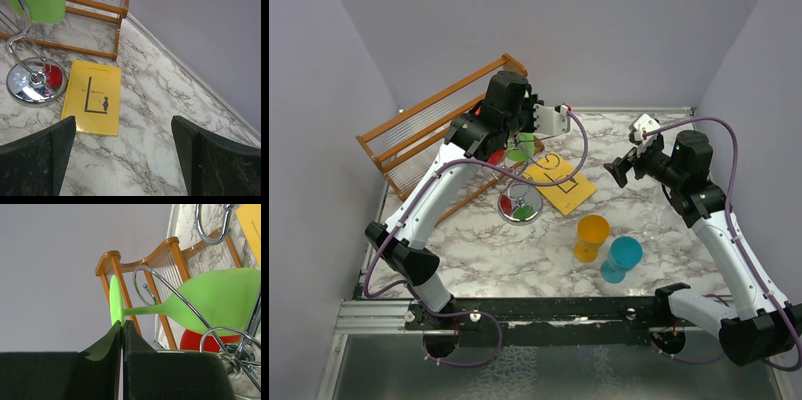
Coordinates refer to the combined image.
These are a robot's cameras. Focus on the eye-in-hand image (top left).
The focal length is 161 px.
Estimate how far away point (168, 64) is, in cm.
59.6
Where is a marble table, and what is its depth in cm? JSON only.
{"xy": [171, 94], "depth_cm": 54.2}
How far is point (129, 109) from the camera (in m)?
0.478
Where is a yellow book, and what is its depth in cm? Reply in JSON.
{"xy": [94, 98], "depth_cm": 44.7}
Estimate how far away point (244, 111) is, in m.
0.574
